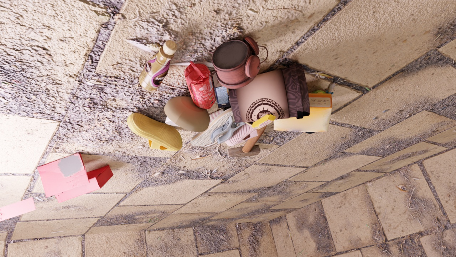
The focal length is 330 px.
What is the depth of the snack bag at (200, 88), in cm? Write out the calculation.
Opposite edges: (195, 63), (204, 109)
Physical span: about 13.8 cm
Span in pixels = sqrt((204 - 195)^2 + (109 - 63)^2) = 47 px
Distance from the camera = focal length * physical span / span in pixels = 330 * 13.8 / 47 = 96.9 cm
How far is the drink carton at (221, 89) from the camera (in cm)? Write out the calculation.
Opposite edges: (214, 70), (222, 108)
Physical span: about 11.8 cm
Span in pixels = sqrt((222 - 214)^2 + (108 - 70)^2) = 39 px
Distance from the camera = focal length * physical span / span in pixels = 330 * 11.8 / 39 = 99.8 cm
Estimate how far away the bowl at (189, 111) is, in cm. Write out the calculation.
Opposite edges: (164, 113), (208, 113)
Physical span: about 13.7 cm
Span in pixels = 208 - 164 = 44 px
Distance from the camera = focal length * physical span / span in pixels = 330 * 13.7 / 44 = 102.8 cm
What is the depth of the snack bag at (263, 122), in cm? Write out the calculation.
Opposite edges: (253, 127), (274, 115)
Physical span: about 7.3 cm
Span in pixels = sqrt((274 - 253)^2 + (127 - 115)^2) = 24 px
Distance from the camera = focal length * physical span / span in pixels = 330 * 7.3 / 24 = 100.4 cm
